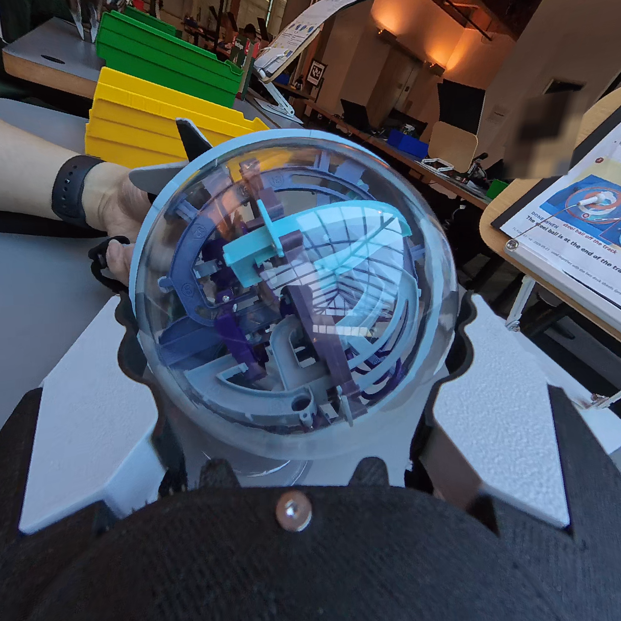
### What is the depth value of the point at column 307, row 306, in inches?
4.5 in.

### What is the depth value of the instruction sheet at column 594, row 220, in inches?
13.3 in.

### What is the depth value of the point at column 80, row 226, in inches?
11.8 in.

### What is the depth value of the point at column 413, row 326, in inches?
4.9 in.

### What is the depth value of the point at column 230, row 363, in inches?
4.9 in.

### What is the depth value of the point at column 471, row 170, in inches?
77.3 in.

